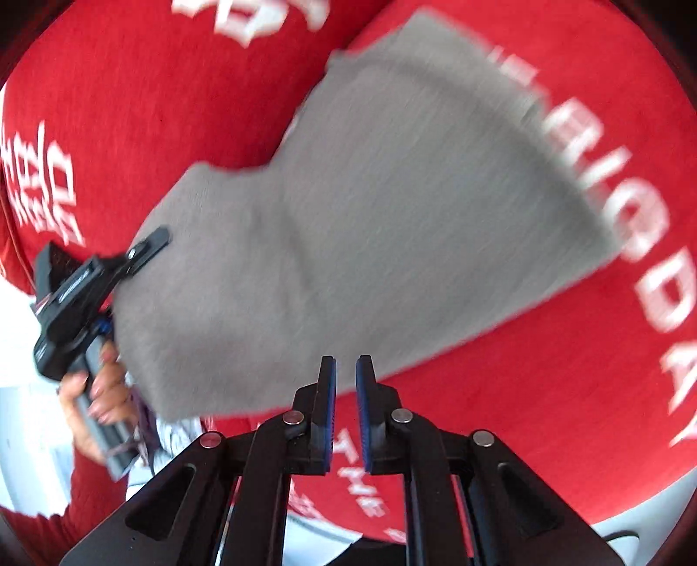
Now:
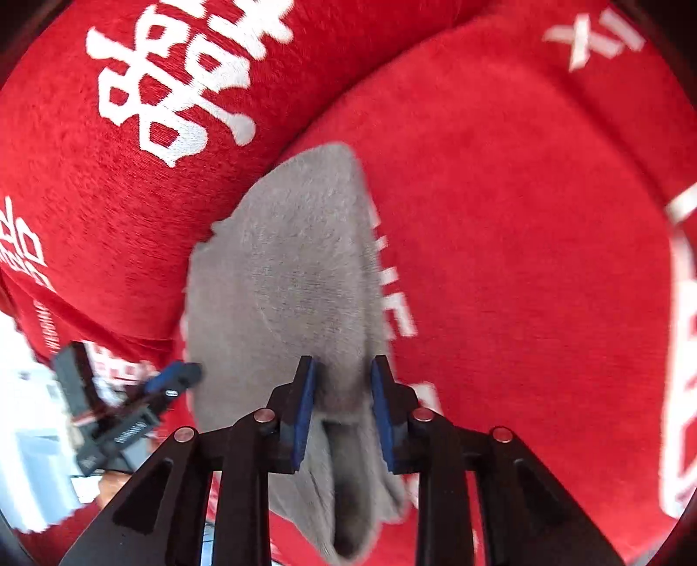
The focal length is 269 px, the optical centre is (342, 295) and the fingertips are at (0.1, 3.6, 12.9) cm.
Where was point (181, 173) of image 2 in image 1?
[252, 54]
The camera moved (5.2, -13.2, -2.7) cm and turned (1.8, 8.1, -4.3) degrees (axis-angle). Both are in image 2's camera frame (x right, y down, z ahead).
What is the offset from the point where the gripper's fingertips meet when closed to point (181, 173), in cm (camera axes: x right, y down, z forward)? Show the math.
Match in image 1: (252, 54)
Lens distortion: too large to triangulate
Depth by eye ≈ 19.2 cm
Right of the camera ≈ -14.7 cm
Down from the camera ≈ -11.1 cm
From the fingertips = (right, down, depth) - fingertips = (-14.7, -11.1, 19.2) - (0.1, 3.6, 12.9) = (-14.8, -14.7, 6.3) cm
Between the fingers? no
